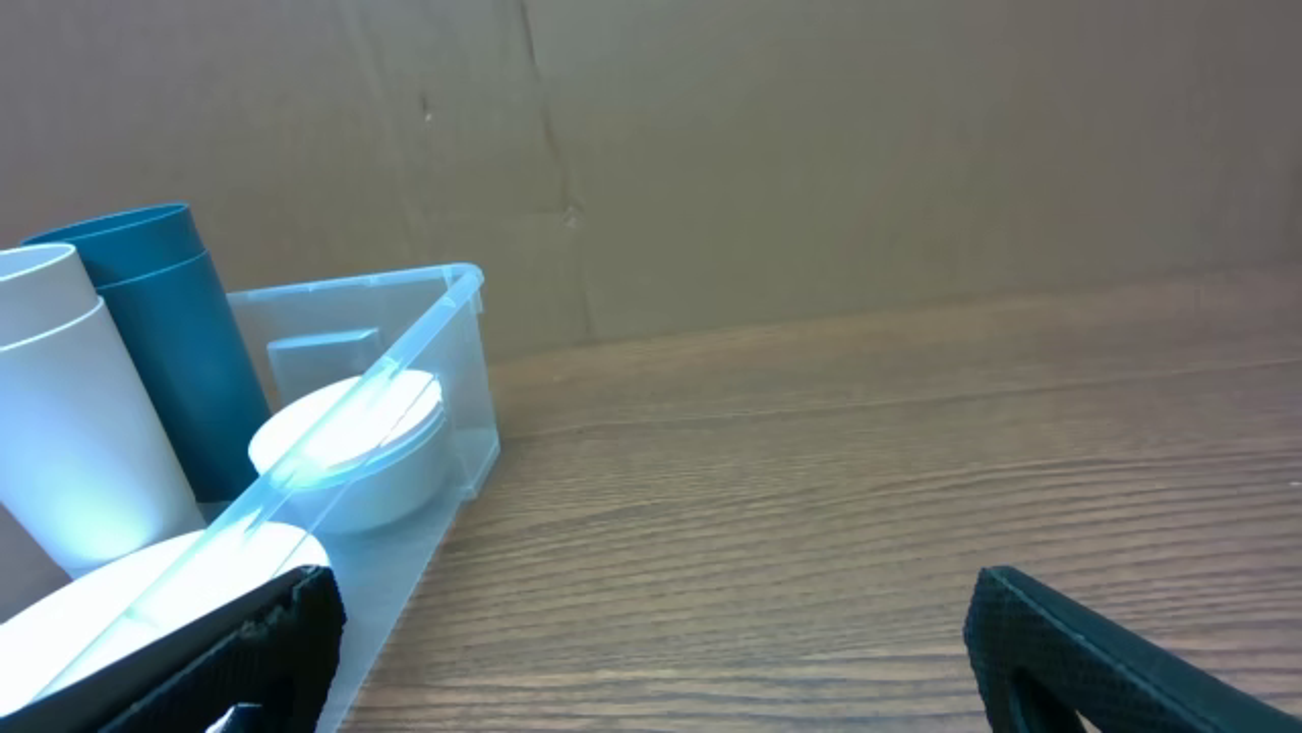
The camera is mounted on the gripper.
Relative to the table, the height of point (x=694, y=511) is 0.0 inches.
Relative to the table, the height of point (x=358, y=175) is 7.5 inches.
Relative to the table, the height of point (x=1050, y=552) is 0.0 inches.
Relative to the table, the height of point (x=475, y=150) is 7.7 inches.
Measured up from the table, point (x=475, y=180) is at 6.7 inches.
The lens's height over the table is 10.0 inches.
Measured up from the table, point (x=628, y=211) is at 4.8 inches.
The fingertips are 7.2 inches off the table.
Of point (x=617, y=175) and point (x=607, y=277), point (x=617, y=175) is higher.
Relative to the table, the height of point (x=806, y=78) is 8.2 inches.
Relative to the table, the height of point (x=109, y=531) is 2.1 inches.
